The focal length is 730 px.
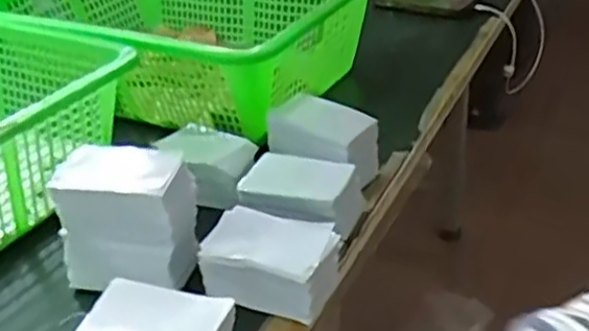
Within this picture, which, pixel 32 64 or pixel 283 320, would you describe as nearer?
pixel 283 320

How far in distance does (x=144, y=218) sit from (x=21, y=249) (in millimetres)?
173

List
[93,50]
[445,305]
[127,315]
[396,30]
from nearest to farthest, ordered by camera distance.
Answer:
1. [127,315]
2. [93,50]
3. [396,30]
4. [445,305]

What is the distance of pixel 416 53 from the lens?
3.117 ft

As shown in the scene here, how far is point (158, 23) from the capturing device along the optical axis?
1.02m

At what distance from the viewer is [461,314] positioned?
4.467ft

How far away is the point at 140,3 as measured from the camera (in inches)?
40.15

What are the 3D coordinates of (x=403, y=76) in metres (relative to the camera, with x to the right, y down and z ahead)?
(0.147, -0.119, 0.982)

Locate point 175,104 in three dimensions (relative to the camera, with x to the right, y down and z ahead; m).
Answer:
(-0.123, -0.063, 0.766)

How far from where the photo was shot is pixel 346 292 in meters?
1.40

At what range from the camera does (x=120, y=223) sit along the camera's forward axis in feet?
1.76

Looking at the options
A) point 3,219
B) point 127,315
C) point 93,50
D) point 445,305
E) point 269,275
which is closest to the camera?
point 127,315

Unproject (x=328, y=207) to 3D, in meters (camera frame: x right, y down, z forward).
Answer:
(0.027, 0.033, 0.576)

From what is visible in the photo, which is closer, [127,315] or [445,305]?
[127,315]

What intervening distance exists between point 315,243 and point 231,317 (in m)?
0.09

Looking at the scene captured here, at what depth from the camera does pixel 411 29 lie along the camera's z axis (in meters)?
0.95

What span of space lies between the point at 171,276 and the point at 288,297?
0.09 meters

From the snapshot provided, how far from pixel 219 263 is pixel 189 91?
26.2cm

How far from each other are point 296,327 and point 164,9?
2.019 feet

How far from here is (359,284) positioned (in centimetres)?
139.9

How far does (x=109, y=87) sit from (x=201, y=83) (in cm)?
9.4

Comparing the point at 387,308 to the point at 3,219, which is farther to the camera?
the point at 387,308

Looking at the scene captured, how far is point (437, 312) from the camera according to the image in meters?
1.37
